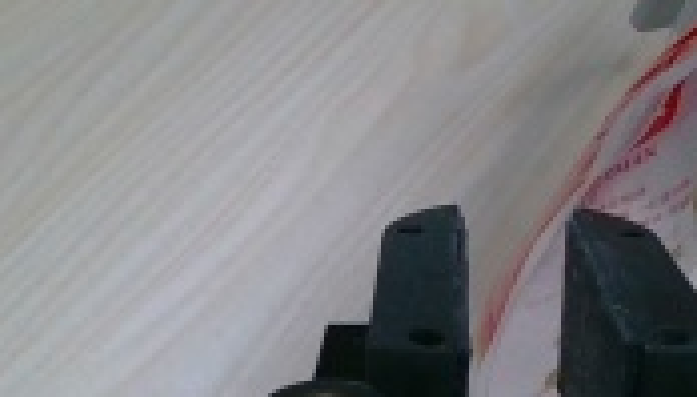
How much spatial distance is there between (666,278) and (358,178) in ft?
0.839

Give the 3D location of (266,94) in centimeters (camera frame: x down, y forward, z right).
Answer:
(-4.2, 37.1, -3.2)

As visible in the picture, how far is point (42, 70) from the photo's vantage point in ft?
1.233

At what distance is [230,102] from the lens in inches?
14.49

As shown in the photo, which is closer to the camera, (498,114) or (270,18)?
(498,114)

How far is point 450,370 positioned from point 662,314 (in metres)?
0.023

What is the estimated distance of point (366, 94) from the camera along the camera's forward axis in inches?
14.65

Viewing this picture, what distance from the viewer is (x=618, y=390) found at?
0.081 metres

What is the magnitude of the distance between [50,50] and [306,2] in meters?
0.109

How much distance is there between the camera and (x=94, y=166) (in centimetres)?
34.7

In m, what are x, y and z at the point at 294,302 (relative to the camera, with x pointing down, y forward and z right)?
(0.037, 0.312, -0.018)

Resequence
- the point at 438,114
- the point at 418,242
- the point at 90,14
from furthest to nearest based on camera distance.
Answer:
the point at 90,14, the point at 438,114, the point at 418,242

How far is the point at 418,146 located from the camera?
356 millimetres

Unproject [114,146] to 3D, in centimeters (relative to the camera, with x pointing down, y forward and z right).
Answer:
(-1.9, 35.3, -8.9)

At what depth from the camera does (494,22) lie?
1.315 ft

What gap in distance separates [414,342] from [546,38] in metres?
0.335

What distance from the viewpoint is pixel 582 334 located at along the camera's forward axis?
0.318 feet

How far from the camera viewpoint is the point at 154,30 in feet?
1.283

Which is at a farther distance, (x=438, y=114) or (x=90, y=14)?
(x=90, y=14)

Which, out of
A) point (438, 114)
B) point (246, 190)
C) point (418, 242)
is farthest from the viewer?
point (438, 114)

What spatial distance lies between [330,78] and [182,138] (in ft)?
0.219

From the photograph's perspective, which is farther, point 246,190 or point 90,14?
point 90,14

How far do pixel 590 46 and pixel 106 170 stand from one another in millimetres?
215
